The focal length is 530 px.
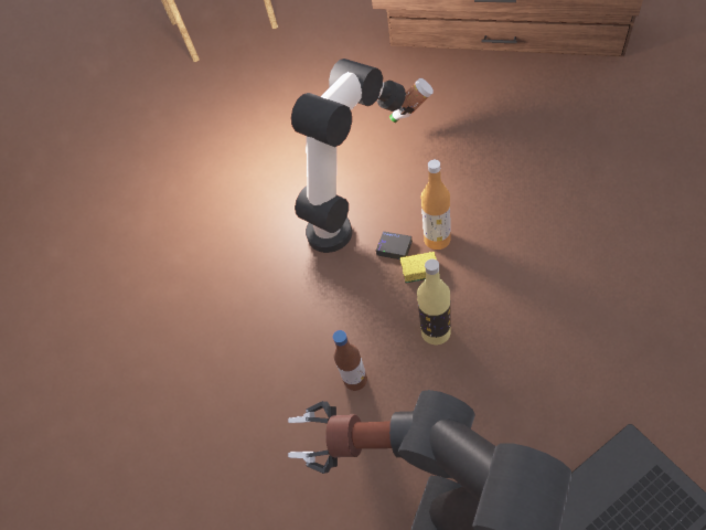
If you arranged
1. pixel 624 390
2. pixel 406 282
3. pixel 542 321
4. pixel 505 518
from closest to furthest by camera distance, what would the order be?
pixel 505 518
pixel 624 390
pixel 542 321
pixel 406 282

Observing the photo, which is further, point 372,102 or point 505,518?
point 372,102

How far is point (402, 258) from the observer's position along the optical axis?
1.477 meters

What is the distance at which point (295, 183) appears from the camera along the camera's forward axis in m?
1.771

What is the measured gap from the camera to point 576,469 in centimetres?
112.2

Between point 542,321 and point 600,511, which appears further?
point 542,321

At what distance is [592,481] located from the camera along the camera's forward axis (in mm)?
1104

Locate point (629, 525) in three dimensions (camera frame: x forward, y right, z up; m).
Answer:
(1.049, 0.547, -0.514)

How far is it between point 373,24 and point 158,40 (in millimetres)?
1014

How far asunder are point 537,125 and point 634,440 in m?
1.040

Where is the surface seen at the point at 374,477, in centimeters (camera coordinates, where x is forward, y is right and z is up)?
(118.8, 4.8, -47.6)

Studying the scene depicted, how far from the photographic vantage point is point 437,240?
148.8 cm

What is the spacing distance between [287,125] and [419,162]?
1.776 ft

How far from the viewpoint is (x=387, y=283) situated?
148.4 cm

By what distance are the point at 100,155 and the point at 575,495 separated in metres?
1.922

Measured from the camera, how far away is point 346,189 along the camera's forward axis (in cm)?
172.0

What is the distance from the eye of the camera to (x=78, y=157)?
2.039 meters
